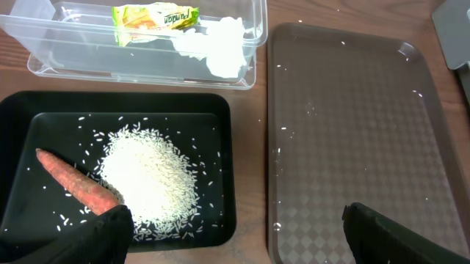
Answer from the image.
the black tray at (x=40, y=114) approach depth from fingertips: 225 millimeters
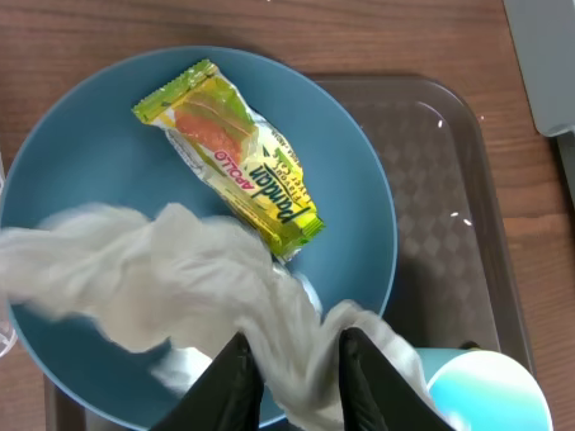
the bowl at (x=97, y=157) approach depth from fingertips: 154 millimeters
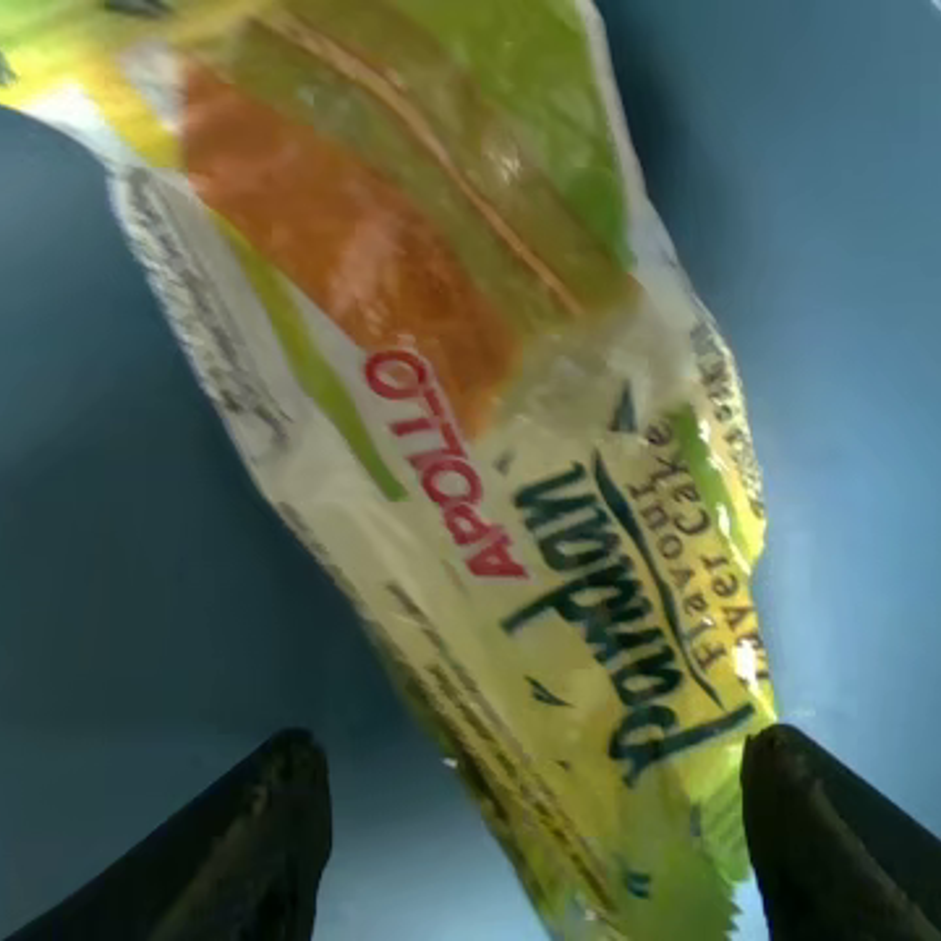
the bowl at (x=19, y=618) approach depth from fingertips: 7 millimeters
